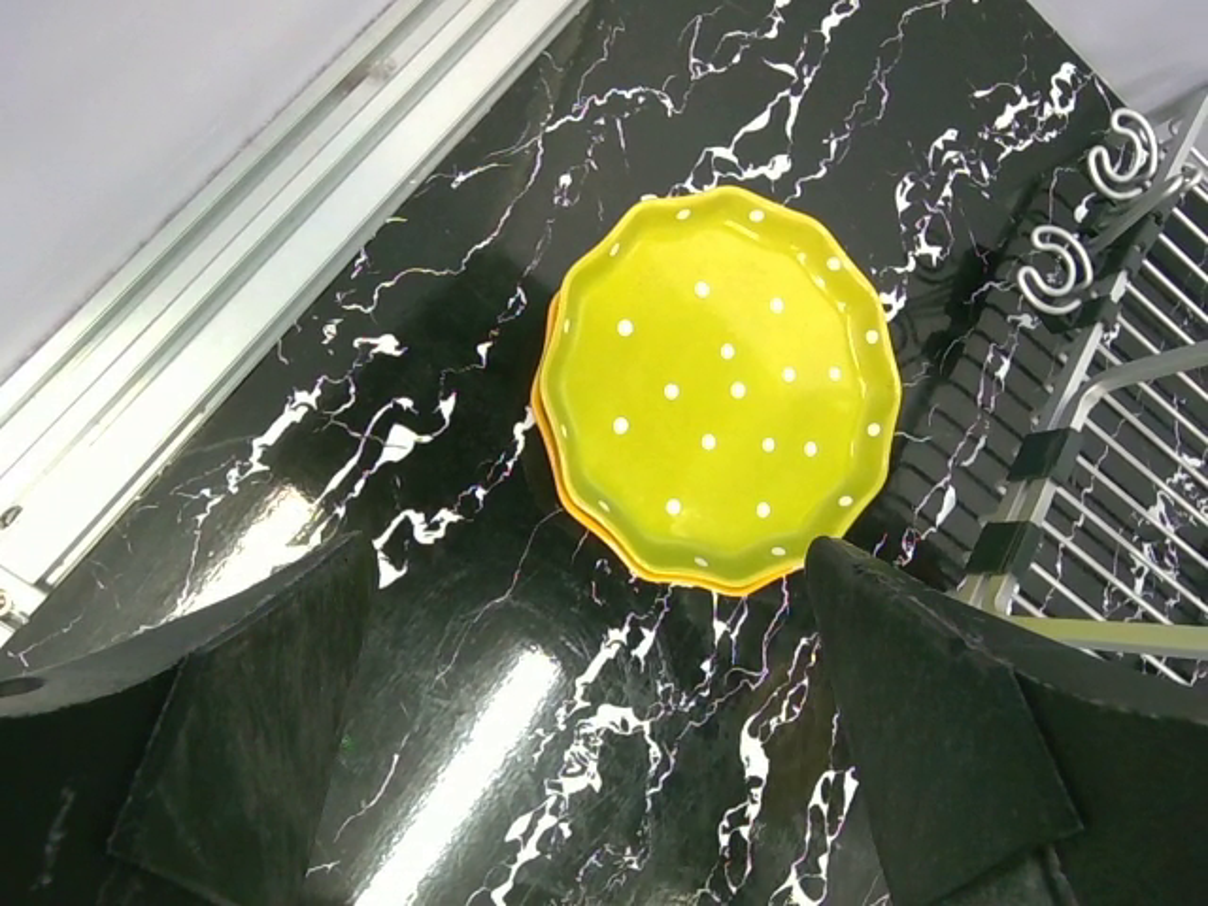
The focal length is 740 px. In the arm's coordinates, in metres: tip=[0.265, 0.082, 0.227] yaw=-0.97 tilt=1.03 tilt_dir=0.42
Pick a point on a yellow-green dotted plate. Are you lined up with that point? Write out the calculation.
Yellow-green dotted plate: pixel (720, 385)
Where the gripper would land if lowered vertically: (469, 559)
Offset right in the picture ≈ 0.119 m
Offset up in the picture ≈ 0.088 m
Picture right, in the arm's axes = (cos(yaw), sin(yaw)) = (cos(-0.97), sin(-0.97)) = (0.565, -0.825)
Picture up, in the arm's axes = (-sin(yaw), cos(yaw)) = (0.825, 0.565)
Move = offset right × picture right + offset up × picture up = 0.119 × (0.565, -0.825) + 0.088 × (0.825, 0.565) = (0.140, -0.048) m
Target = tip + move = (0.265, 0.082) + (0.140, -0.048) = (0.405, 0.034) m
Length of the move = √(0.140² + (-0.048)²) = 0.148 m
Lined up (within 0.02 m)? 0.148 ≥ 0.02, so no
